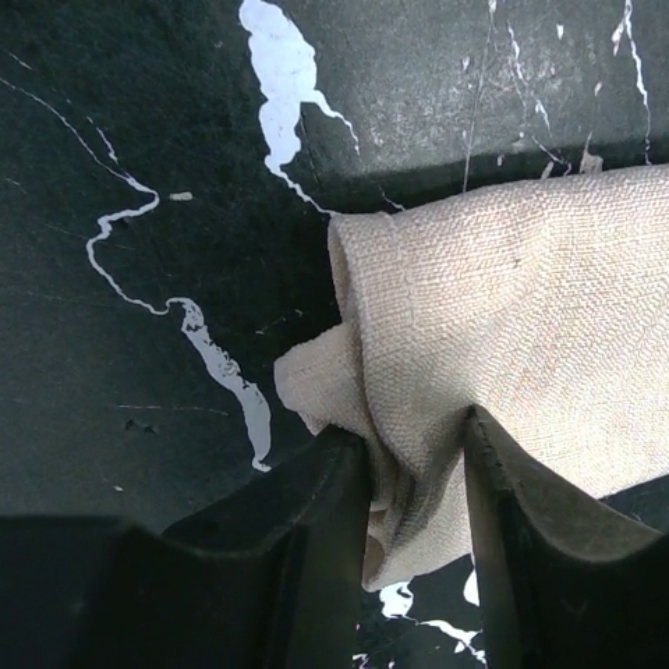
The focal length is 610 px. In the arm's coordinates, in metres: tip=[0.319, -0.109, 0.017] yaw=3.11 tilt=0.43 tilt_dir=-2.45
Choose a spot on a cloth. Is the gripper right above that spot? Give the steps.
Cloth: pixel (655, 307)
Going straight down, the gripper lands at: (415, 411)
Gap right in the image ~ 0.050 m
Gap up in the image ~ 0.031 m
Image right, in the arm's axes = (cos(yaw), sin(yaw)) = (cos(3.11), sin(3.11)) = (-1.000, 0.032)
Image up, in the arm's axes = (-sin(yaw), cos(yaw)) = (-0.032, -1.000)
Move = gap right * image right + gap up * image up = 0.050 * (-1.000, 0.032) + 0.031 * (-0.032, -1.000) = (-0.051, -0.029) m
Target = tip + move = (0.319, -0.109) + (-0.051, -0.029) = (0.268, -0.138) m
Distance to move = sqrt((-0.051)**2 + (-0.029)**2) = 0.059 m
Lined up (within 0.02 m)? 0.059 >= 0.02, so no
